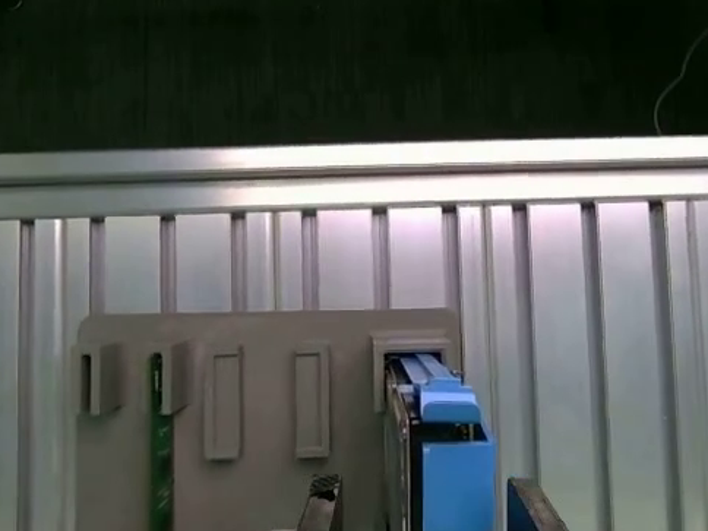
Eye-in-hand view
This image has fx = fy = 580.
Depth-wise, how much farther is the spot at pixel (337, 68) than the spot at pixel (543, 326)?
82.4 centimeters.

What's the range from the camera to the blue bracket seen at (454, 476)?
16.6 centimeters.

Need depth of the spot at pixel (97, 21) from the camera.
116.3 centimeters.

